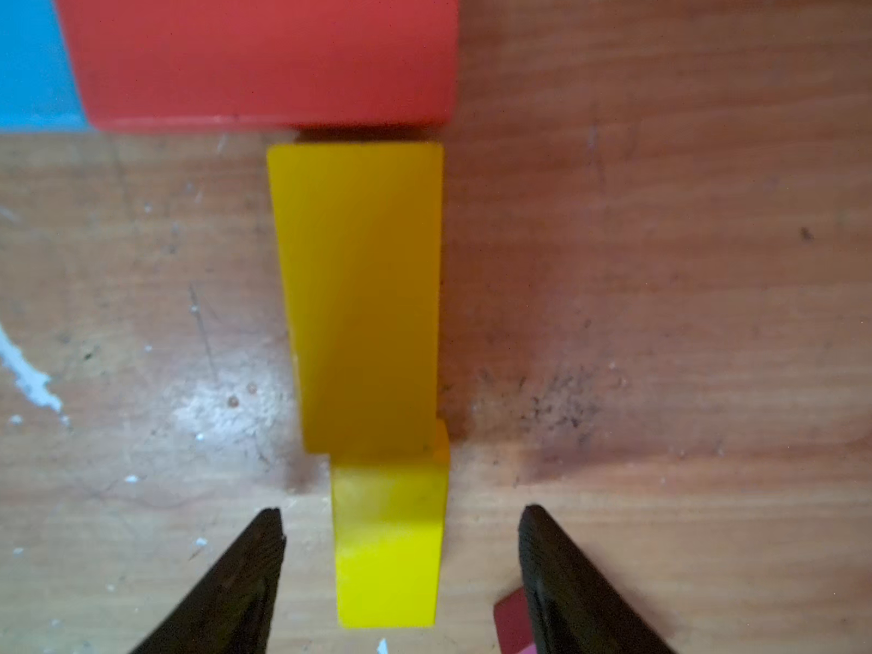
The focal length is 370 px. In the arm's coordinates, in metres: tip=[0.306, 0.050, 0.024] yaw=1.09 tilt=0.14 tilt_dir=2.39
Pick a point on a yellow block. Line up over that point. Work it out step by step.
Yellow block: pixel (390, 496)
Where the gripper would land: (406, 529)
Error right in the picture ≈ -0.003 m
Error up in the picture ≈ 0.013 m
Picture right, in the arm's axes = (cos(yaw), sin(yaw)) = (cos(1.09), sin(1.09)) = (0.462, 0.887)
Picture up, in the arm's axes = (-sin(yaw), cos(yaw)) = (-0.887, 0.462)
Move = error right · picture right + error up · picture up = -0.003 · (0.462, 0.887) + 0.013 · (-0.887, 0.462) = (-0.013, 0.003) m
Target = tip + move = (0.306, 0.050) + (-0.013, 0.003) = (0.293, 0.053) m
Distance to move = √((-0.013)² + 0.003²) = 0.013 m
Lined up to begin with (within 0.02 m)? 0.013 < 0.02, so yes
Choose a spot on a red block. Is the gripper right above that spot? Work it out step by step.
Red block: pixel (212, 64)
Where the gripper would land: (406, 529)
Error right in the picture ≈ -0.032 m
Error up in the picture ≈ 0.096 m
Picture right, in the arm's axes = (cos(yaw), sin(yaw)) = (cos(1.09), sin(1.09)) = (0.462, 0.887)
Picture up, in the arm's axes = (-sin(yaw), cos(yaw)) = (-0.887, 0.462)
Move = error right · picture right + error up · picture up = -0.032 · (0.462, 0.887) + 0.096 · (-0.887, 0.462) = (-0.100, 0.016) m
Target = tip + move = (0.306, 0.050) + (-0.100, 0.016) = (0.206, 0.066) m
Distance to move = √((-0.100)² + 0.016²) = 0.101 m
Lined up (within 0.02 m)? 0.101 ≥ 0.02, so no
